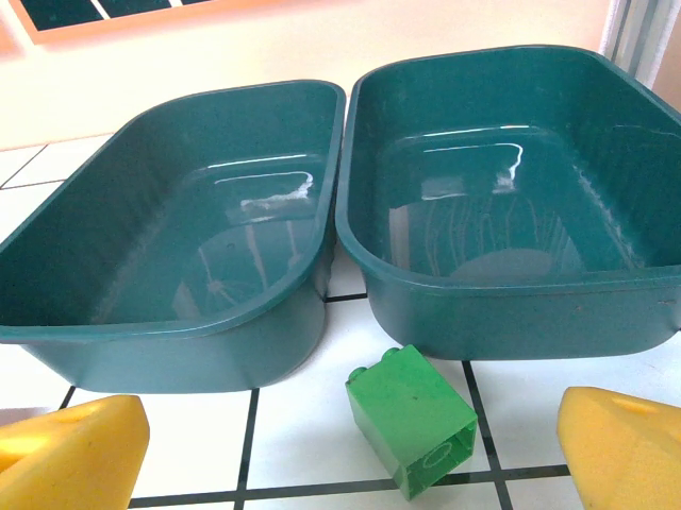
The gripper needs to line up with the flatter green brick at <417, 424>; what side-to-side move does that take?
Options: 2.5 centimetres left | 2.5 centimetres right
2.5 centimetres right

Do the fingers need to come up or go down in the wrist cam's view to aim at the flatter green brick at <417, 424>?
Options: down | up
down

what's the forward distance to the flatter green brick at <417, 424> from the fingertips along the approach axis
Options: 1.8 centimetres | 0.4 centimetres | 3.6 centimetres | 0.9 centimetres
3.6 centimetres

